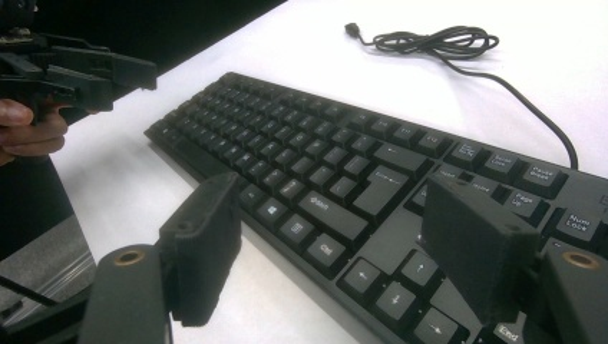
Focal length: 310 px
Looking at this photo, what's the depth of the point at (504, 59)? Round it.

about 0.28 m

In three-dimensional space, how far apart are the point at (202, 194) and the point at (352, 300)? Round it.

about 0.10 m

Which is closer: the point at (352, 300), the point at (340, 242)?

the point at (352, 300)

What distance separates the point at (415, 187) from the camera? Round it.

about 0.18 m

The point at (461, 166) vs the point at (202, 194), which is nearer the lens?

the point at (202, 194)

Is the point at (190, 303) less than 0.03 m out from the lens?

nope

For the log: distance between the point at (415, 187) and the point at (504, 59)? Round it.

about 0.19 m

